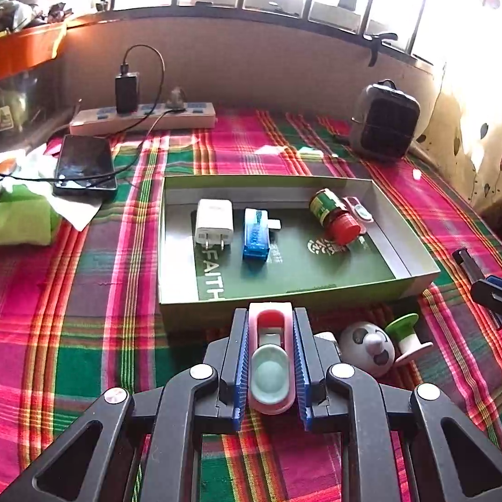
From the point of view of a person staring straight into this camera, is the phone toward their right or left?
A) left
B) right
B
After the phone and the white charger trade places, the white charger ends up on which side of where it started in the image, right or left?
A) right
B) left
B
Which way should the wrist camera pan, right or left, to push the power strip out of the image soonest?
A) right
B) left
A
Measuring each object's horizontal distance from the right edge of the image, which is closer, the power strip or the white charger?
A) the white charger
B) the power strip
A
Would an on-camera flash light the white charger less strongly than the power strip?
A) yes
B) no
B
